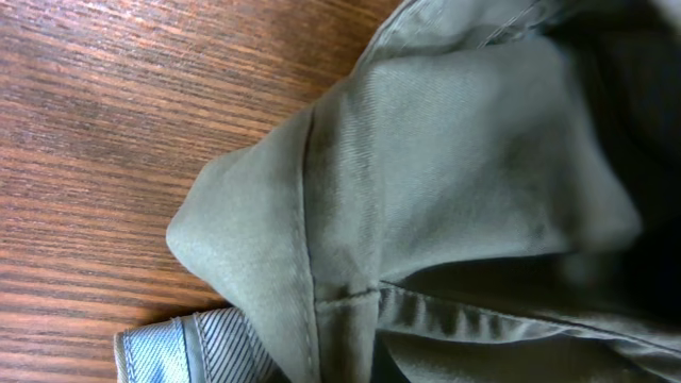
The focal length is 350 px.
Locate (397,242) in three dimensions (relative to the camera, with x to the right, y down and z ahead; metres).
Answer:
(0.016, 0.014, 0.099)

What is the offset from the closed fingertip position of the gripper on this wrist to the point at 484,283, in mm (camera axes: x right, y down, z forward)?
(48, -4, 17)

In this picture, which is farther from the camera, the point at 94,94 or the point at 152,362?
the point at 152,362

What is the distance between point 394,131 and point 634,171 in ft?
0.250

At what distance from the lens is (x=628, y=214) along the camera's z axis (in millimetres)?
105

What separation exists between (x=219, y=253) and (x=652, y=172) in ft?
0.408

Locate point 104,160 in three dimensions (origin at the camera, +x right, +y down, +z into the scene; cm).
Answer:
(-5.7, -0.8, 8.2)

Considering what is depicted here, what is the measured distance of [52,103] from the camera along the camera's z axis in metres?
0.074

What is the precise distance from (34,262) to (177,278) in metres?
0.036

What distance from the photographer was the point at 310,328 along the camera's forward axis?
0.074 m

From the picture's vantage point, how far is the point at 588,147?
0.098m

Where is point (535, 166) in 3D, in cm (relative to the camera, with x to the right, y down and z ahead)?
(5.5, -0.7, 9.7)

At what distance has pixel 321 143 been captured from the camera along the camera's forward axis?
0.254 ft

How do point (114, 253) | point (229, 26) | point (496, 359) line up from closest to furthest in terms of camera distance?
point (229, 26) < point (114, 253) < point (496, 359)

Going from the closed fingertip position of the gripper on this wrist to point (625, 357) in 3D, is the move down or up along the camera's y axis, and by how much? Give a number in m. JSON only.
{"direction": "down", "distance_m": 0.035}

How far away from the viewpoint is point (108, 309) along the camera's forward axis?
10.3 centimetres

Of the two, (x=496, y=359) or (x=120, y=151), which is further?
(x=496, y=359)

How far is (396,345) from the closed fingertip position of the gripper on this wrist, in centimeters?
2.9

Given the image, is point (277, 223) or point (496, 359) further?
point (496, 359)

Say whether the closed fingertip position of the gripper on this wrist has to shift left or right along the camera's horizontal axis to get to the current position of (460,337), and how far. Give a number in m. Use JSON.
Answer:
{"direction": "right", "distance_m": 0.040}

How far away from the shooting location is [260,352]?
0.331ft

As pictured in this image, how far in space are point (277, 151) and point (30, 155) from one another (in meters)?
0.057

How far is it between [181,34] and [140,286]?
0.073 metres

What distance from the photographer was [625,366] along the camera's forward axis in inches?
5.59

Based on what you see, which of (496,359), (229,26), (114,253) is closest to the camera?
(229,26)

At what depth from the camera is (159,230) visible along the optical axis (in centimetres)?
9.4
